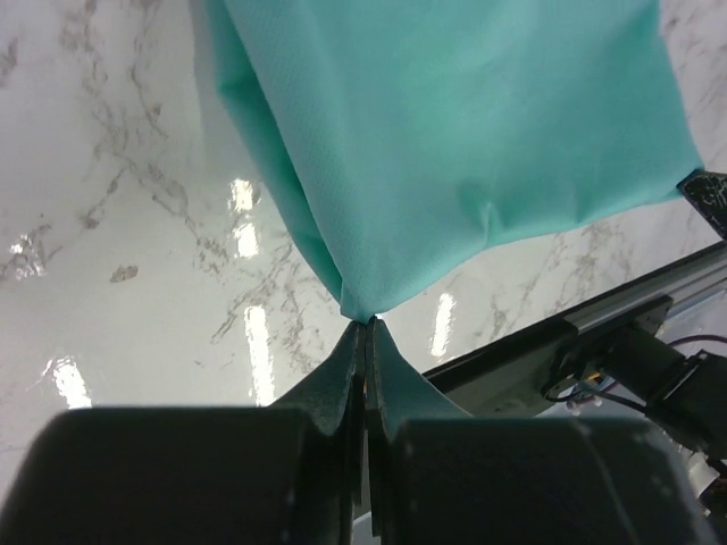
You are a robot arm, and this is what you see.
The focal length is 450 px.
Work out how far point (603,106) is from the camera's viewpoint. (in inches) roughly 9.0 in
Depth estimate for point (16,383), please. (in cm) roughly 17.5 cm
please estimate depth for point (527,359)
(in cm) roughly 40.8 cm
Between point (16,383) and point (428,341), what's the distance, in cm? roughly 22.8 cm
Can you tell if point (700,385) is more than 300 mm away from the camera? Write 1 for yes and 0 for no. 1
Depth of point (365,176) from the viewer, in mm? roughly 166 mm
